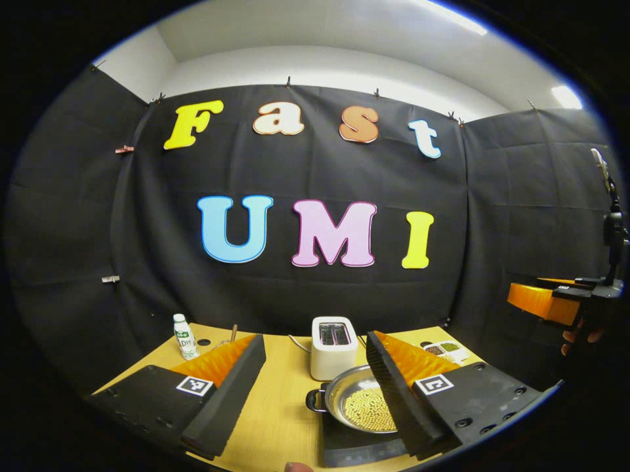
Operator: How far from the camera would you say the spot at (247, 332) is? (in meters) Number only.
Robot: 0.887
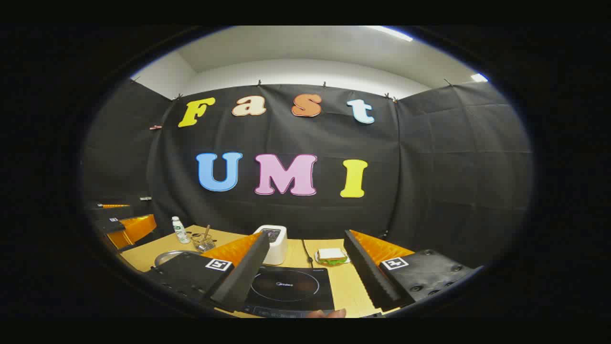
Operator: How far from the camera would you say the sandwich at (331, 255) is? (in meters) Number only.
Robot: 0.522
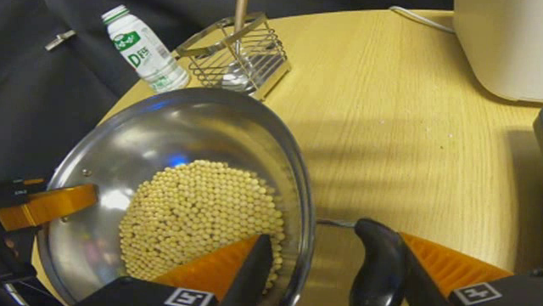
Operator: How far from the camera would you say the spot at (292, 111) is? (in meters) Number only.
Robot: 0.274
